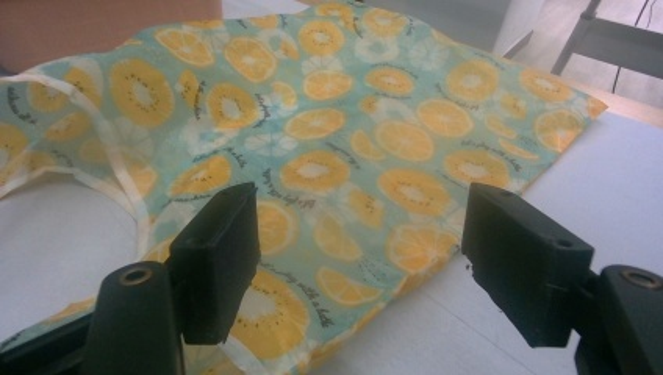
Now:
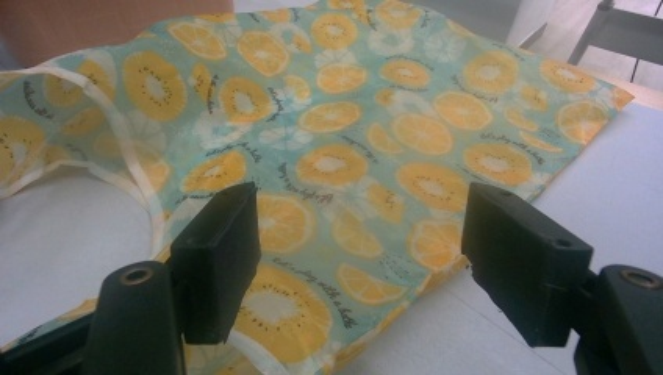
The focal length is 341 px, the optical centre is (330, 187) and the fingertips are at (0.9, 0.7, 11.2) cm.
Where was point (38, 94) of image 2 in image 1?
[22, 100]
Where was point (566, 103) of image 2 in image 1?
[544, 112]
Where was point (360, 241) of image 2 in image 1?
[340, 245]
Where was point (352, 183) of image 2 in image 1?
[334, 189]
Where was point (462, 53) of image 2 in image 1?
[445, 62]
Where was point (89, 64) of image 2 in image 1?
[76, 72]
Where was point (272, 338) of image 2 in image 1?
[250, 334]
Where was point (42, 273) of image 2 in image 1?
[26, 279]
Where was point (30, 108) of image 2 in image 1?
[13, 113]
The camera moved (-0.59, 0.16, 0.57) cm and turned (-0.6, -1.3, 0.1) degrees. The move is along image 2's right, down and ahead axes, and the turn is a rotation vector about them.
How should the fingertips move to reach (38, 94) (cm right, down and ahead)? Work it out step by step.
Match in image 1: (22, 100)
Lens distortion: small
With the camera's turn undone = (22, 100) rotated by (0.6, 1.3, -0.1) degrees = (35, 98)
Shift in y = 98 − 94 = 4 px, too small to triangulate
Depth by eye ≈ 21.4 cm
Right of the camera ≈ -18.6 cm
Down from the camera ≈ -5.9 cm
From the fingertips = (right, down, depth) − fingertips = (-18.6, -5.9, 21.4) − (0.9, 0.7, 11.2) = (-19.5, -6.6, 10.2) cm
Would closing now pinch that exact spot? no
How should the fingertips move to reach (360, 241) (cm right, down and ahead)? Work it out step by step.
Match in image 1: (340, 245)
Lens distortion: small
With the camera's turn undone = (340, 245) rotated by (0.6, 1.3, -0.1) degrees = (348, 241)
Shift in x = 348 − 360 = -12 px
Pixels from centre = 348 − 330 = 18 px
Depth = (focal length × move right − pixels from centre × move ahead) / shift = (341 × (-0.59) − 18 × 0.57) / (-12) = (-201.19 − 10.26) / (-12) = -211.45 / (-12) = 17.6 cm
Right of the camera = (x − centre x) × depth / focal length = (360 − 330) × 17.6 / 341 = 1.5 cm
Down from the camera = (y − centre y) × depth / focal length = (241 − 187) × 17.6 / 341 = 2.8 cm
From the fingertips = (right, down, depth) − fingertips = (1.5, 2.8, 17.6) − (0.9, 0.7, 11.2) = (0.6, 2.1, 6.4) cm
Would closing now pinch that exact spot? no
